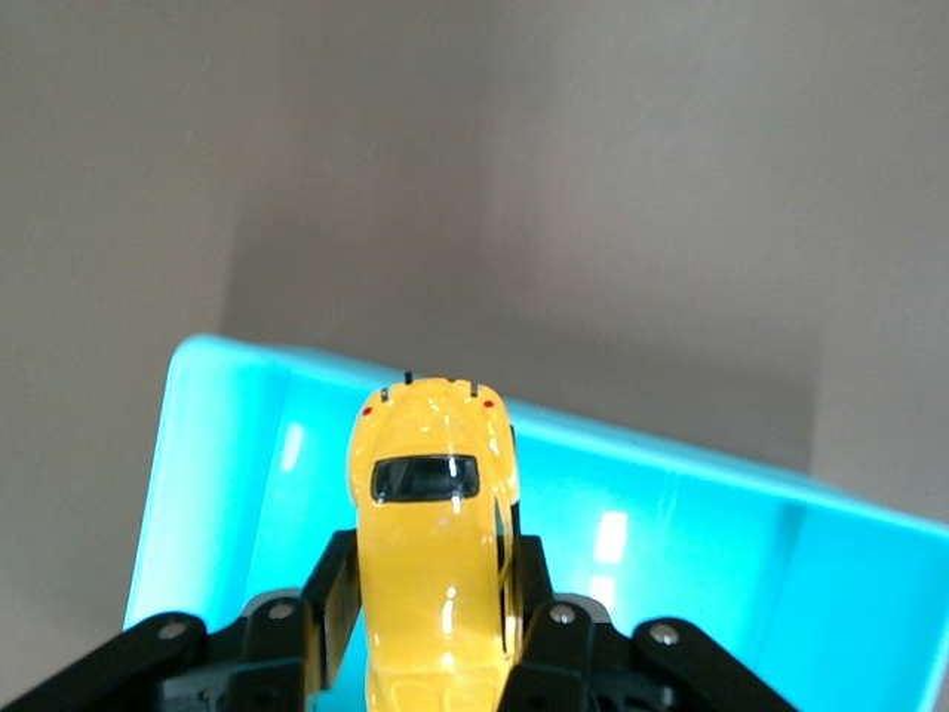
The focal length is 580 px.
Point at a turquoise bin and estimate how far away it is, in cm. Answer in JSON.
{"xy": [822, 586], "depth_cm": 28.7}
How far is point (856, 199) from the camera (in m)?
0.299
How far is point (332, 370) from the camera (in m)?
0.246
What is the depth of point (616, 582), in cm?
32.7
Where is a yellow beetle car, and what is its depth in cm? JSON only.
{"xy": [433, 466], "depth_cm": 14.5}
